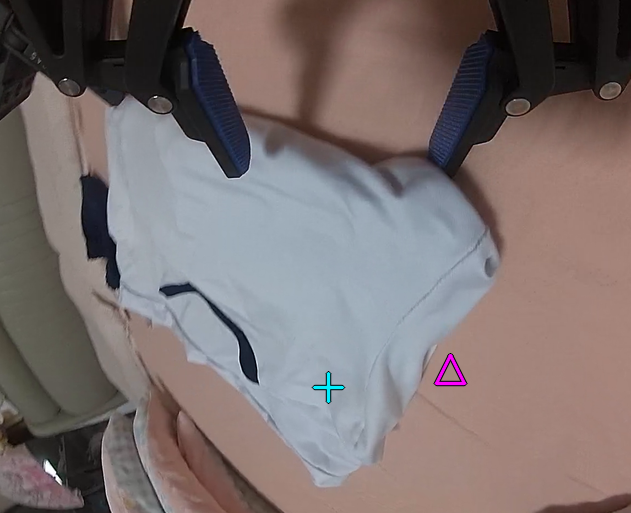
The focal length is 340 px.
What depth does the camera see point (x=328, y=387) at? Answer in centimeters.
Approximately 21.0 cm.
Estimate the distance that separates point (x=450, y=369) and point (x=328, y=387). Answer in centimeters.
Approximately 8.0 cm.
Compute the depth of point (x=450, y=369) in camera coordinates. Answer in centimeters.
Approximately 17.0 cm.
